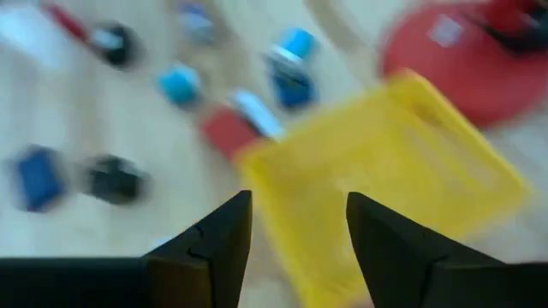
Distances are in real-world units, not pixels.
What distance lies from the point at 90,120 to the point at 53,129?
0.142 ft

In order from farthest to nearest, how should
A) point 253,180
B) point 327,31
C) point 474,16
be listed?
1. point 327,31
2. point 474,16
3. point 253,180

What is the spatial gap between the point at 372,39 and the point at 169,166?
0.841 feet

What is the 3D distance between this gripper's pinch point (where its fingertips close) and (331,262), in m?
0.127

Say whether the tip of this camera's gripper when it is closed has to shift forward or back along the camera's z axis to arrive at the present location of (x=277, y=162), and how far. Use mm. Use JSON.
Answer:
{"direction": "forward", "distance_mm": 121}

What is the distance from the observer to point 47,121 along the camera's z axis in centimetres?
31.7

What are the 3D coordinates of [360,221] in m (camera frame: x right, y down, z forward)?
(0.028, 0.022, 0.092)

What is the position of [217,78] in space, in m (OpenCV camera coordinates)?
(-0.065, -0.087, 0.313)

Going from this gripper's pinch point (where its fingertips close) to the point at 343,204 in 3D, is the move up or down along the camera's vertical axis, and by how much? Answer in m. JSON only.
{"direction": "down", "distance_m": 0.022}

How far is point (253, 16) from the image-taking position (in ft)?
1.151

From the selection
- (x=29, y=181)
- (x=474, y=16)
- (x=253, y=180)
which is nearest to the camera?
(x=253, y=180)

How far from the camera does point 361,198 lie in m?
0.099

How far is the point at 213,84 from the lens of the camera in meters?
0.310

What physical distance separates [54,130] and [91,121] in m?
0.043

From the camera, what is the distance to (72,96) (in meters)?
0.329

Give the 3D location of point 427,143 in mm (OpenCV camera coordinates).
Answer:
(124, -10, 225)

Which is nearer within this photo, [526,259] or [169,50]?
[526,259]

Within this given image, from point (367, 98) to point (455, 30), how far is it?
0.468 feet

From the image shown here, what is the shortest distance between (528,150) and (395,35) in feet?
0.509

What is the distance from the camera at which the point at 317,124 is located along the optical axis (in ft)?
0.697

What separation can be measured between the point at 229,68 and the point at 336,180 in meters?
0.176

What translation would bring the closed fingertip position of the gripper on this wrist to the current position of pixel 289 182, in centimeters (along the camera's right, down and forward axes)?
(0.3, 0.5, 13.6)

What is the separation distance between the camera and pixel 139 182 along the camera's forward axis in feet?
0.840

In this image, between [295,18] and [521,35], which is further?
[295,18]

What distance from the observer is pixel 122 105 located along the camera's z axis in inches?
12.32

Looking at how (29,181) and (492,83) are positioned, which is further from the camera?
(29,181)

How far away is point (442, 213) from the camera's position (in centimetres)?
21.8
